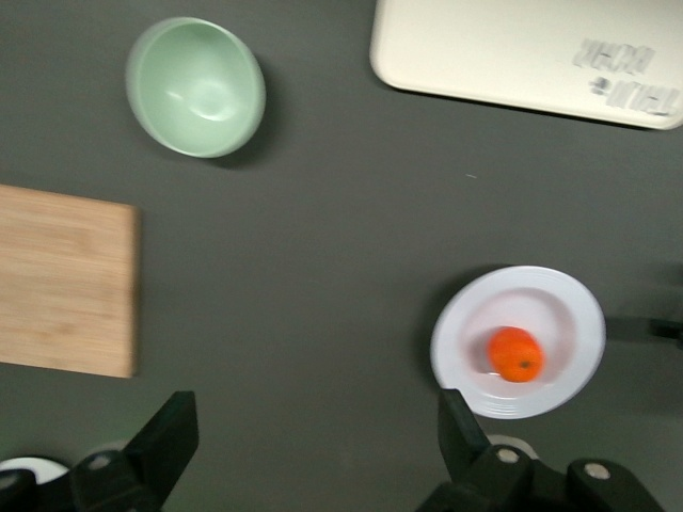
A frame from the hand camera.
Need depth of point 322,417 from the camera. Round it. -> ~60 cm.
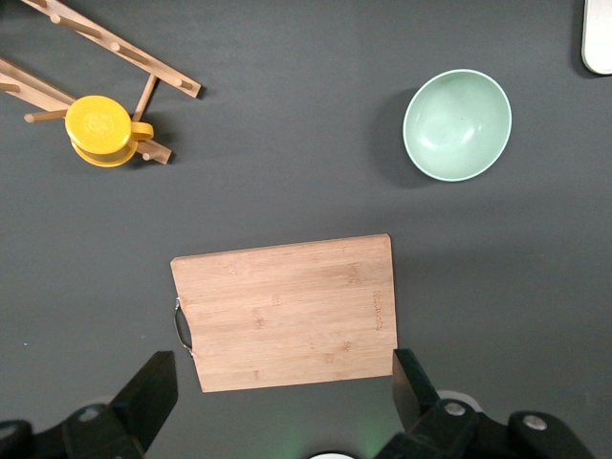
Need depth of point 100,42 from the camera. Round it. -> ~43 cm.
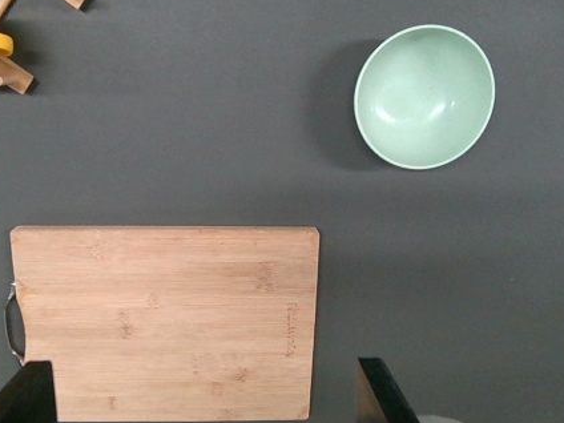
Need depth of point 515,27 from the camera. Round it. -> ~54 cm.
